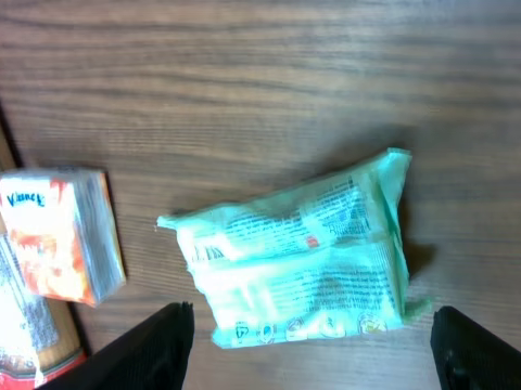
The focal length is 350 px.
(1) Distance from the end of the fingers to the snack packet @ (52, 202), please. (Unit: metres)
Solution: 0.159
